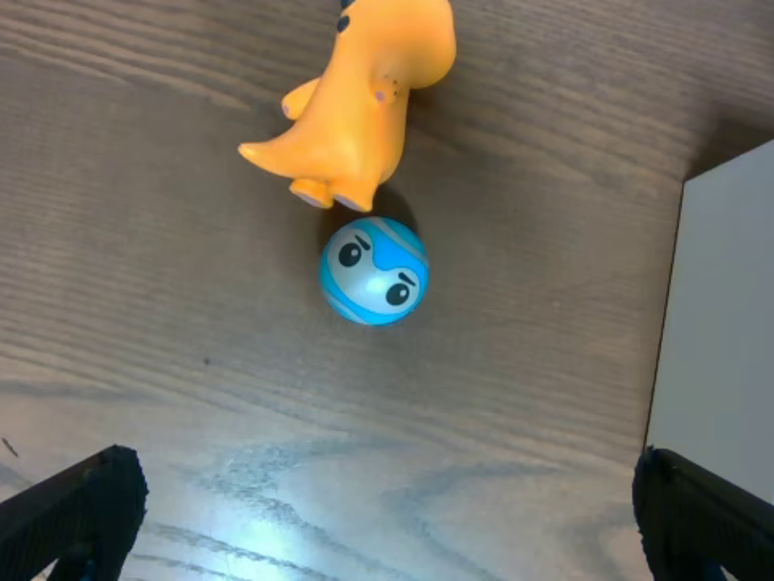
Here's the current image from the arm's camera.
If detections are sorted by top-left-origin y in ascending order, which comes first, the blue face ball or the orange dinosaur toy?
the orange dinosaur toy
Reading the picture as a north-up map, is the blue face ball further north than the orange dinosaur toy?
no
